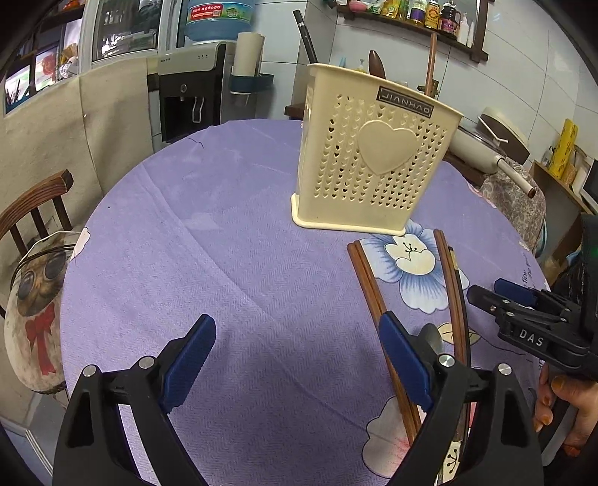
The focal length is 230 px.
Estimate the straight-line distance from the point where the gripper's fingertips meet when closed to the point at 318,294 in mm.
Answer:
48

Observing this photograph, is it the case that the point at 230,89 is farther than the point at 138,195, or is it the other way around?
the point at 230,89

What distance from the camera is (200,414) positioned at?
10.1 centimetres

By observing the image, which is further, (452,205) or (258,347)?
(452,205)

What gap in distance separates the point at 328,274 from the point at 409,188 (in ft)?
0.389

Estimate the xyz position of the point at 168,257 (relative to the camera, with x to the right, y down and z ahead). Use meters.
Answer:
(-0.114, 0.004, 0.178)

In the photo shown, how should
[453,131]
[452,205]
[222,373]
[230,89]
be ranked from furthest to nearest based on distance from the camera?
[230,89], [452,205], [453,131], [222,373]

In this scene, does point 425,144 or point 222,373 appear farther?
point 425,144

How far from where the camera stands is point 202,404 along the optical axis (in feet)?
0.347

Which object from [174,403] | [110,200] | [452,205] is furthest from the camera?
[452,205]

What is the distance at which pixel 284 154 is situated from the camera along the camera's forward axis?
350 millimetres

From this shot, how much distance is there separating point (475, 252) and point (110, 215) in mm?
469

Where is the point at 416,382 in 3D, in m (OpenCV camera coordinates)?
(0.044, 0.049, 0.068)

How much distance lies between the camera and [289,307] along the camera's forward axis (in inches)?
6.45

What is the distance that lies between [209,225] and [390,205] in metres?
0.183

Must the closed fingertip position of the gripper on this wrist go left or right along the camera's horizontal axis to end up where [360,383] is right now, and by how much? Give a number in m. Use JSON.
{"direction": "right", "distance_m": 0.040}

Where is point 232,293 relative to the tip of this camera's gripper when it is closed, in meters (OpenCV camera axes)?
(-0.049, -0.004, 0.034)

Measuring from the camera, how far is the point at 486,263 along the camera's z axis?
0.759 ft

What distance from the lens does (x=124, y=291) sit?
0.146 m

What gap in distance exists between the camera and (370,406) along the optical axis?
0.117 meters

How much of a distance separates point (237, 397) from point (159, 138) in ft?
3.420

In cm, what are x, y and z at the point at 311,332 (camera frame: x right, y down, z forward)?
(0.9, 5.6, 15.3)

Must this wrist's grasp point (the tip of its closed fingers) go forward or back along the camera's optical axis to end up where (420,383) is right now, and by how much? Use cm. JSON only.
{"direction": "back", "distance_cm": 6.6}

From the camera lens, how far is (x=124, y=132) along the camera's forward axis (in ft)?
1.949

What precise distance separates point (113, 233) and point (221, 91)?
66.7 cm

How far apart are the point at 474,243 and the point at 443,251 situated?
8.7 cm

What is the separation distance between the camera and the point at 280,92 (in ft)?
2.500
